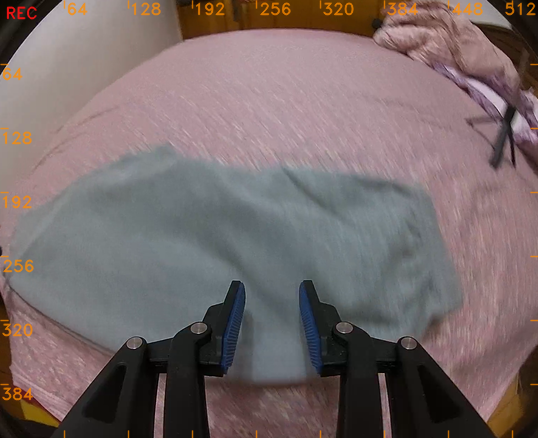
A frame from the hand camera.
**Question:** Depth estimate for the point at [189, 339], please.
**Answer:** Around 69 mm.

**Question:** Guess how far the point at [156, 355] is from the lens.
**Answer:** Estimated at 64 mm.

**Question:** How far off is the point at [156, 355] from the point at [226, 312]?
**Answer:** ~37 mm

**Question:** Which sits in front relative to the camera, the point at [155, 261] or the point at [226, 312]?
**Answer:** The point at [226, 312], by the look of it.

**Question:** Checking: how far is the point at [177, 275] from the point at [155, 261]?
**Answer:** It's about 23 mm.

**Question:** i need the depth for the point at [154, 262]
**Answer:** I'd say 148 mm.

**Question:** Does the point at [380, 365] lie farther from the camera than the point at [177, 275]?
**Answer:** No.

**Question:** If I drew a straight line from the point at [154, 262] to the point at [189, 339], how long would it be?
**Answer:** About 99 mm, straight-line.

